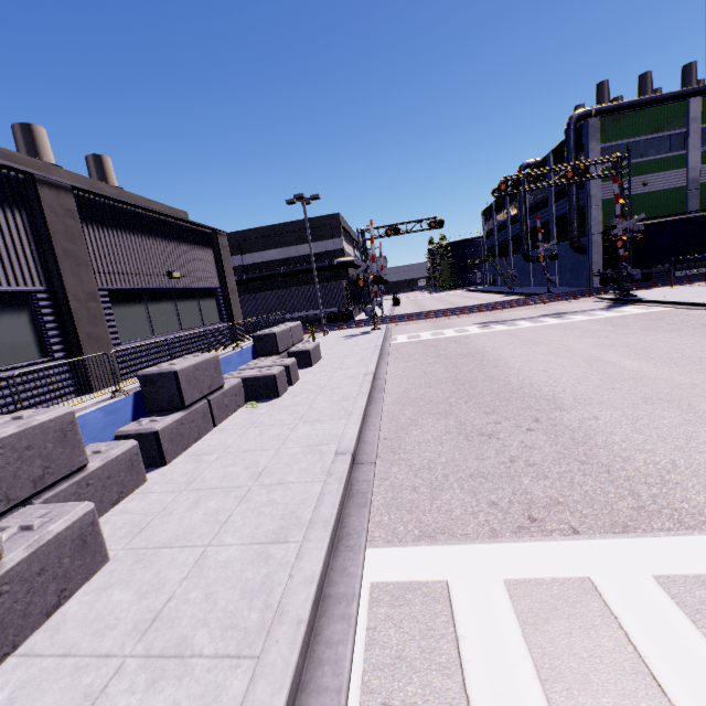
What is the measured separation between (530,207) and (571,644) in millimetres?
53751

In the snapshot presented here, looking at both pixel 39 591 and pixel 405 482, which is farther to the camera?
pixel 405 482

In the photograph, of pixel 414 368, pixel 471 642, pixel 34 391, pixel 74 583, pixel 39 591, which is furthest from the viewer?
pixel 414 368

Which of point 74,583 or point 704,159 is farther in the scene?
point 704,159

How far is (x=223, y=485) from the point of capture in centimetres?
598

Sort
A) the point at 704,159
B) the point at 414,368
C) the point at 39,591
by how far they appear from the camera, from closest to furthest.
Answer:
1. the point at 39,591
2. the point at 414,368
3. the point at 704,159

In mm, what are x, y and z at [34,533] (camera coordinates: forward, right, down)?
(3820, -3444, 1952)

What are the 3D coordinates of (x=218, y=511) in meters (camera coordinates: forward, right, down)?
(5.24, -1.99, 2.35)

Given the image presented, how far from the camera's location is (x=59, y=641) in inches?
134

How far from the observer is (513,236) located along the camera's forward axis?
54.8 meters

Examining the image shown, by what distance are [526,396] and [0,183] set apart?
1251 cm

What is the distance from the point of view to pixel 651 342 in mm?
12125

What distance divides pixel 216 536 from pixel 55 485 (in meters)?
2.48

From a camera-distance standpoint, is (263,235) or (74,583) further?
(263,235)

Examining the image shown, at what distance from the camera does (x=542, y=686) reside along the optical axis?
2.70 m

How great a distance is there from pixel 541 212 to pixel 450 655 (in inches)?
1997

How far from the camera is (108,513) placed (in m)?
5.64

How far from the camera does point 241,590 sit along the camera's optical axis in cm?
370

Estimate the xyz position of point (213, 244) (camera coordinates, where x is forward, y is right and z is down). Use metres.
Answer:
(15.55, -6.15, -4.79)

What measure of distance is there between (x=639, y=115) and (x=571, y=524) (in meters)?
41.8

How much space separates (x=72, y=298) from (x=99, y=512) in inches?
210

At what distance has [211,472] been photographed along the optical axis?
6.55 m

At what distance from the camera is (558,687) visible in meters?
2.68
